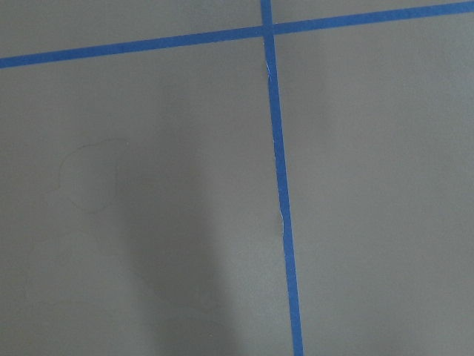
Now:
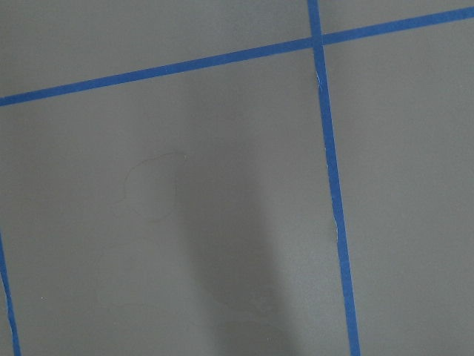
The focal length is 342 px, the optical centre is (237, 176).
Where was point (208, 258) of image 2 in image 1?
[150, 252]
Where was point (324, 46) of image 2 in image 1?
[275, 36]
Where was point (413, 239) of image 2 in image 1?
[356, 233]
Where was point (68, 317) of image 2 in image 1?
out of view
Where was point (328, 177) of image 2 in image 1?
[275, 170]
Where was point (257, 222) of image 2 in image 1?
[202, 215]
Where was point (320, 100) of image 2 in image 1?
[269, 91]
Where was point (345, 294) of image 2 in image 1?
[289, 288]
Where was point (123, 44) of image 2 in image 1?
[60, 18]
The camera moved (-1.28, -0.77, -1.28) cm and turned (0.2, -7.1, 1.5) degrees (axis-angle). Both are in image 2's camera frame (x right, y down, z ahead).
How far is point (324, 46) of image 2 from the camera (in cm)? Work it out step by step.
Match in image 1: (275, 36)
Lens distortion: small
Corrected for the turn = (275, 36) rotated by (-0.2, 7.1, -1.5) degrees = (315, 33)
Shift in y = 33 - 46 = -13 px
Pixels from centre = 33 - 176 = -143 px
Depth = (focal length * move down - pixels from centre * move ahead) / shift = (342 * (-0.77) - (-143) * (-1.28)) / (-13) = (-263.34 - 183.04) / (-13) = -446.38 / (-13) = 34.3 cm
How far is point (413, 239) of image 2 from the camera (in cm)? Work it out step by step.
Match in image 1: (356, 233)
Lens distortion: small
Corrected for the turn = (356, 233) rotated by (-0.2, 7.1, -1.5) degrees = (408, 233)
Shift in y = 233 - 239 = -6 px, too small to triangulate
Depth by eye ~ 34.5 cm
